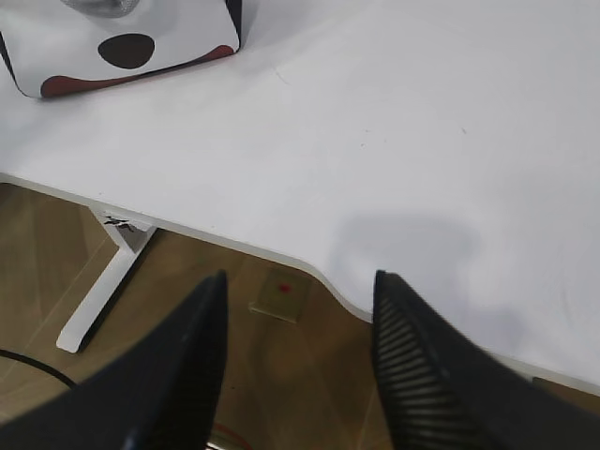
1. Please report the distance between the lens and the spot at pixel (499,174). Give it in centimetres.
Around 39.5 centimetres.
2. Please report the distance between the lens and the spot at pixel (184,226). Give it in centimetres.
Around 39.1 centimetres.
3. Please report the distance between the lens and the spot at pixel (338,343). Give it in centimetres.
Around 113.1 centimetres.
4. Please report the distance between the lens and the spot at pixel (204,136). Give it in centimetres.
Around 45.0 centimetres.
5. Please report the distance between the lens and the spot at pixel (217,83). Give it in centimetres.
Around 49.8 centimetres.
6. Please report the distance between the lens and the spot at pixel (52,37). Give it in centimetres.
Around 44.3 centimetres.
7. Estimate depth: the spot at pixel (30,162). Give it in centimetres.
Around 44.4 centimetres.
